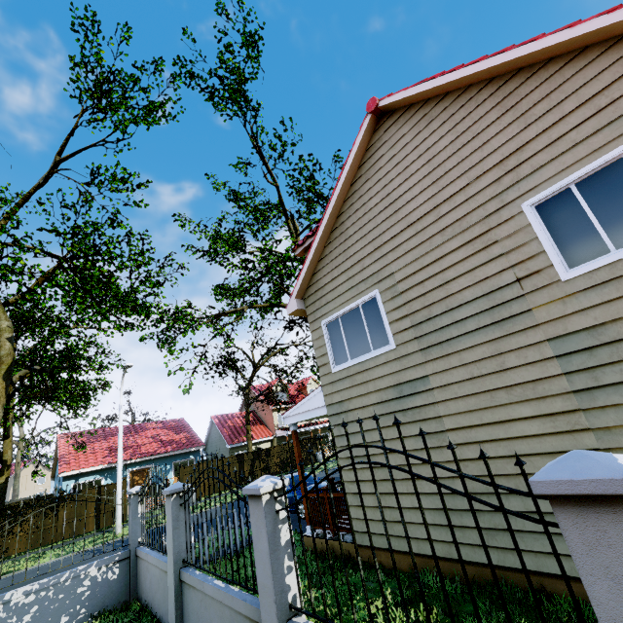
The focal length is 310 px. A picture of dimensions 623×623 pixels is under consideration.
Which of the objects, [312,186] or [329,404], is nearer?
[329,404]

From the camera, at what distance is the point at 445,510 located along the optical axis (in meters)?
2.21

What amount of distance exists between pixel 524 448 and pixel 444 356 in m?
1.78

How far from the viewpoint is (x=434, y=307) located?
5961 mm

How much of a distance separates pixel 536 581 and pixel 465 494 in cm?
412

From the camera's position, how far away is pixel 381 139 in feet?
24.0

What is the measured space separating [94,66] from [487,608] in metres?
16.9

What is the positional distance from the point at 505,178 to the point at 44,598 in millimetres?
12336

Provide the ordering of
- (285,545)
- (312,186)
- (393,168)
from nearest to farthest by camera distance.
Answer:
(285,545) → (393,168) → (312,186)

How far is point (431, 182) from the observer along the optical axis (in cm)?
621

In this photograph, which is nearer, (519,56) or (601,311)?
(601,311)

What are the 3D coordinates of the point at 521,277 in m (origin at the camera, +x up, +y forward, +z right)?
(0.53, 4.90, 3.30)

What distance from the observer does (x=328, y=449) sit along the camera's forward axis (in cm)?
3497

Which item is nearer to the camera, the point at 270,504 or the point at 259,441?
the point at 270,504

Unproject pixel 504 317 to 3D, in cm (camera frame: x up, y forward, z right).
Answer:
(-10, 502, 312)

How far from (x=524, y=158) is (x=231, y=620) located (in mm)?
8022

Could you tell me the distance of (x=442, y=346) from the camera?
5.78 meters

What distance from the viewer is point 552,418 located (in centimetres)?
446

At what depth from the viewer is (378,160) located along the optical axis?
24.1 feet

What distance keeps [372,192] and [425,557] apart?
754 cm

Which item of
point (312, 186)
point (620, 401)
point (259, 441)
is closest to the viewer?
point (620, 401)

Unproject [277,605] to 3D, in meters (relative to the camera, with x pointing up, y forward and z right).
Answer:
(-3.11, 3.29, -0.36)

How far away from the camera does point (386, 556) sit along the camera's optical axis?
630cm
